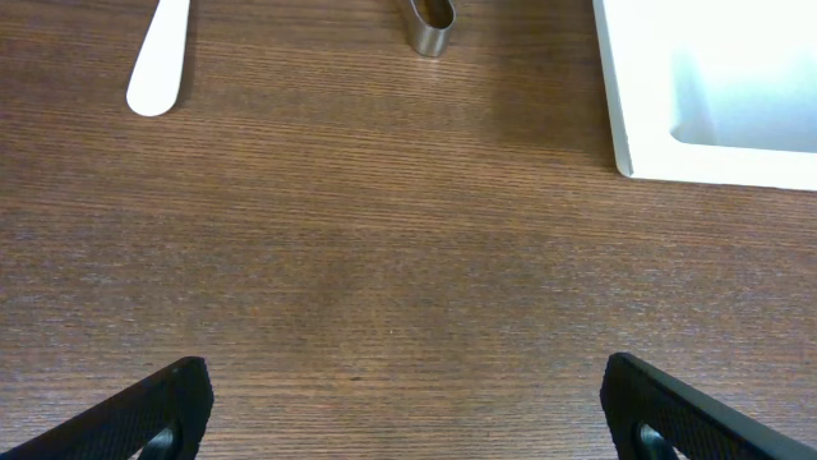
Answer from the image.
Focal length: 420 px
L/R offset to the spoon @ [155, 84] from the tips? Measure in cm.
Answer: Left: 12.0 centimetres
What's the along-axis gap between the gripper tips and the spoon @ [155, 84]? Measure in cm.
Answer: 13.4 centimetres
